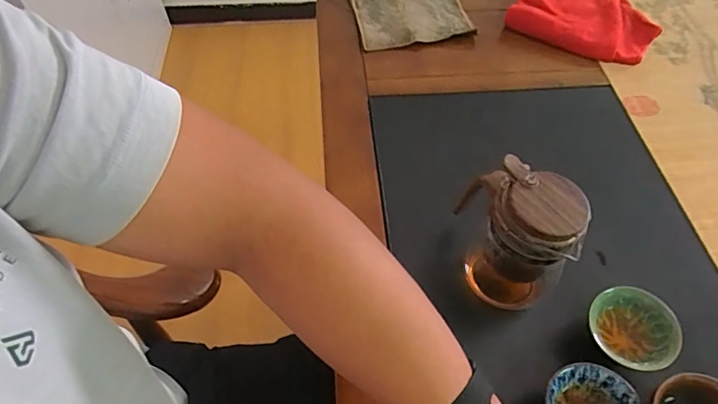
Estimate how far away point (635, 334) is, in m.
0.44
